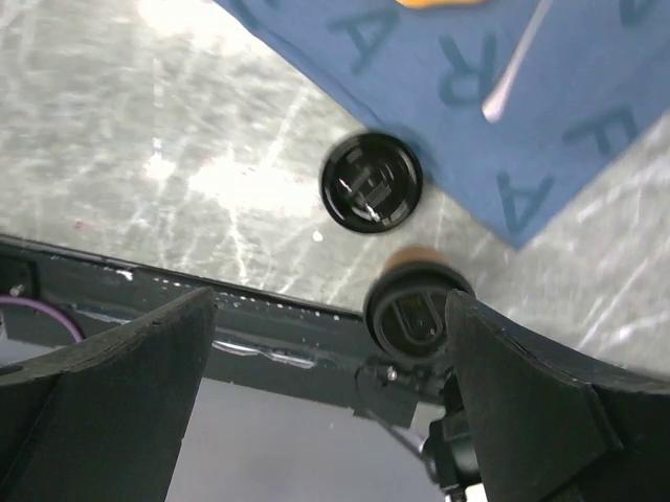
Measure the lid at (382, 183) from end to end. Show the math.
Real size ~ 8.7 cm
Edge pixels: (321, 183), (422, 183)
Apparent size = 422 - 321 = 101 px
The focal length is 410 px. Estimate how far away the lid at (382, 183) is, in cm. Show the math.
Distance from the camera = focal length * real size / apparent size = 410 * 8.7 / 101 = 35.3 cm
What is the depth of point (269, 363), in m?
0.467
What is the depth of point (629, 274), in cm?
38.5
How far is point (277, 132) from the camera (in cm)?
38.6
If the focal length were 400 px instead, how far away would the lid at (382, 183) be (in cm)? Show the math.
Distance from the camera = focal length * real size / apparent size = 400 * 8.7 / 101 = 34.5 cm
